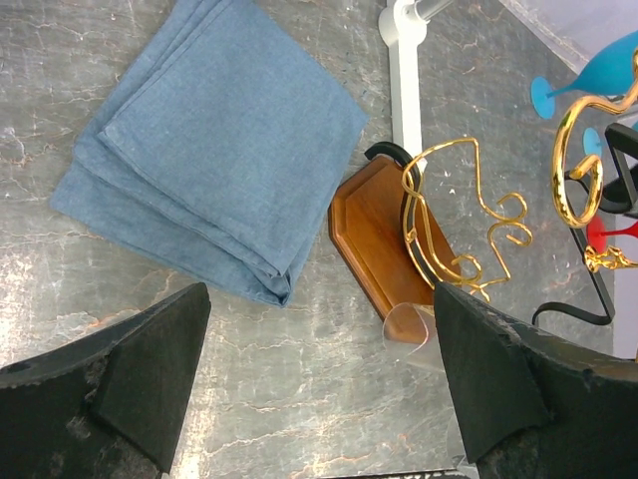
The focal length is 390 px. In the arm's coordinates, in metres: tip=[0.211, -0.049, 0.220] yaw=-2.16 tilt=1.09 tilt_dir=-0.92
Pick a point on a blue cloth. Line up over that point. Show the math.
Blue cloth: at (209, 164)
Where the gripper would land: (188, 286)
Offset right in the image ≈ 0.010 m
Offset up in the image ≈ 0.103 m
Image right, in the arm's axes = (cos(yaw), sin(yaw)) = (cos(-2.16), sin(-2.16)) = (-0.556, -0.831)
Image up, in the arm's axes = (-sin(yaw), cos(yaw)) = (0.831, -0.556)
Move = offset right * image right + offset up * image up = 0.010 * (-0.556, -0.831) + 0.103 * (0.831, -0.556) = (0.080, -0.066) m
New position = tip + move = (0.211, -0.049) + (0.080, -0.066) = (0.291, -0.115) m
Length of the move = sqrt(0.080^2 + (-0.066)^2) = 0.104 m
Lined up already (within 0.02 m)? 0.104 >= 0.02, so no
